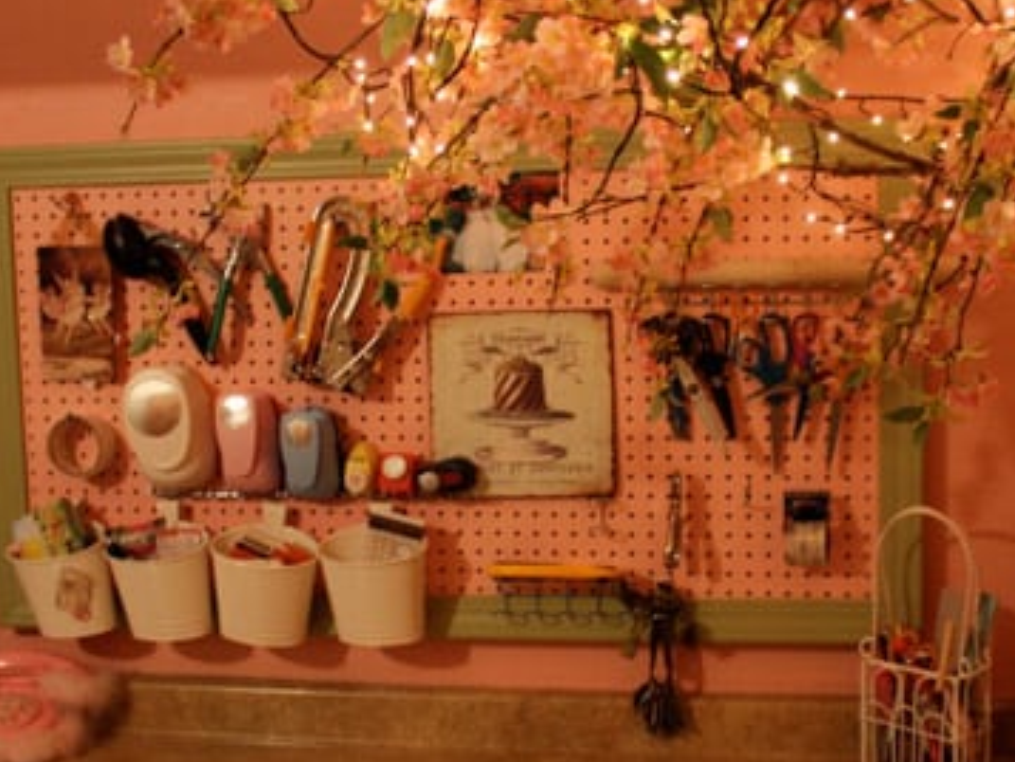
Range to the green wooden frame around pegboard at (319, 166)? 2.432 m.
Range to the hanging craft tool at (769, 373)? 2.363 m.
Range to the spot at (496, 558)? 2.474 m.
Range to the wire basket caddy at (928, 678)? 2.262 m.
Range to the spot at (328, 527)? 2.515 m.
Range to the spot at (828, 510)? 2.394 m.
